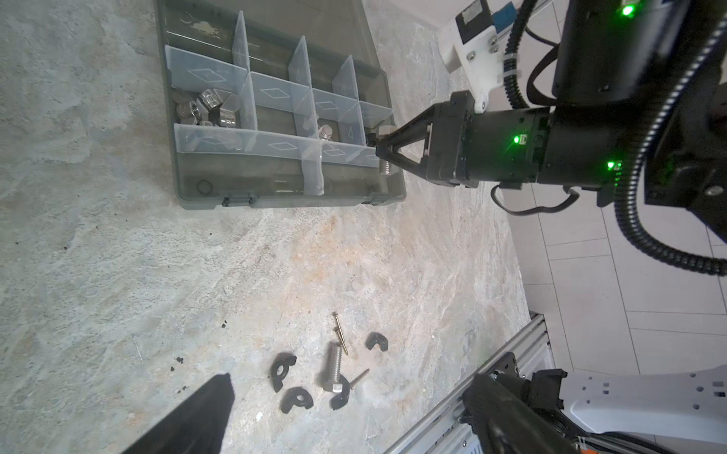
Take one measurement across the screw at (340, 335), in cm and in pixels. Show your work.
Actual size ≈ 5.6 cm
Opposite edges: (334, 312), (345, 353)
Apparent size = sqrt((345 - 334)^2 + (353 - 312)^2) = 42 px
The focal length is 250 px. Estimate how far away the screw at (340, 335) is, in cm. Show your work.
Distance from the camera = focal length * actual size / apparent size = 250 * 5.6 / 42 = 33.3 cm
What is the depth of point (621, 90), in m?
0.165
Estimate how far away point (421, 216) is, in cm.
48.5
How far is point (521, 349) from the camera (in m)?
0.616
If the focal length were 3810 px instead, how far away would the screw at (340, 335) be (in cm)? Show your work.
Distance from the camera = focal length * actual size / apparent size = 3810 * 5.6 / 42 = 508.0 cm
